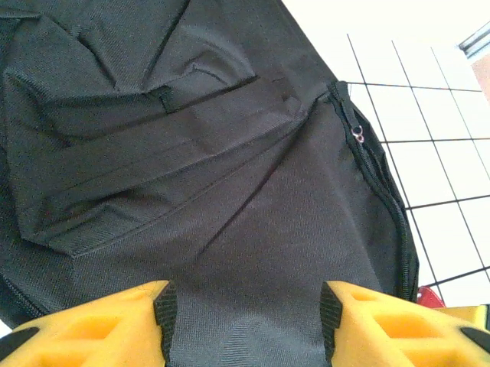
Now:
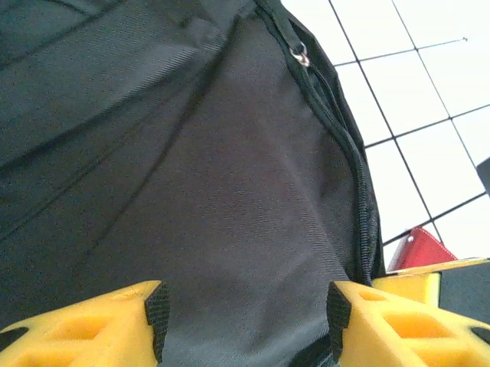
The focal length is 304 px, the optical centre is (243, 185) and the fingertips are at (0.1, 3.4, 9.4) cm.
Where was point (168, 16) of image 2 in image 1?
[276, 93]
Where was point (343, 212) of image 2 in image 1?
[387, 255]
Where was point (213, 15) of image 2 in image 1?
[301, 97]
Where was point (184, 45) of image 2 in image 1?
[284, 114]
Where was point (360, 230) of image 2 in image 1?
[403, 269]
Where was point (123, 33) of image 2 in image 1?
[249, 100]
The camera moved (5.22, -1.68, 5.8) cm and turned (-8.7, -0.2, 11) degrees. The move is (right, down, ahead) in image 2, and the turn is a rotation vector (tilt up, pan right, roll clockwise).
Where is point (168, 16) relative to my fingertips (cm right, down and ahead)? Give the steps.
In image 1: (276, 93)
Lens distortion: small
Without the rotation = (276, 93) rotated by (8.7, 0.2, -11) degrees = (255, 35)
Parallax in x = 255 - 168 = 87 px
Pixels from centre = 255 - 243 = 12 px
Depth = (focal length * move right - pixels from centre * move ahead) / parallax = (304 * 5.22 - 12 * 5.8) / 87 = (1586.88 - 69.6) / 87 = 1517.28 / 87 = 17.4 cm
Right of the camera = (x - centre x) * depth / focal length = (168 - 243) * 17.4 / 304 = -4.3 cm
Down from the camera = (y - centre y) * depth / focal length = (16 - 185) * 17.4 / 304 = -9.7 cm
Offset = (right, down, depth) - fingertips = (-4.3, -9.7, 17.4) - (0.1, 3.4, 9.4) = (-4.4, -13.1, 8.0) cm
If I closed now, would that point be between the fingertips? no
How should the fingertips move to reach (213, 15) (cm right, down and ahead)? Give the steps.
In image 1: (301, 97)
Lens distortion: small
Without the rotation = (301, 97) rotated by (8.7, 0.2, -11) degrees = (282, 34)
Parallax in x = 282 - 213 = 69 px
Pixels from centre = 282 - 243 = 39 px
Depth = (focal length * move right - pixels from centre * move ahead) / parallax = (304 * 5.22 - 39 * 5.8) / 69 = (1586.88 - 226.2) / 69 = 1360.68 / 69 = 19.7 cm
Right of the camera = (x - centre x) * depth / focal length = (213 - 243) * 19.7 / 304 = -1.9 cm
Down from the camera = (y - centre y) * depth / focal length = (15 - 185) * 19.7 / 304 = -11.0 cm
Offset = (right, down, depth) - fingertips = (-1.9, -11.0, 19.7) - (0.1, 3.4, 9.4) = (-2.0, -14.4, 10.3) cm
If I closed now, would that point be between the fingertips? no
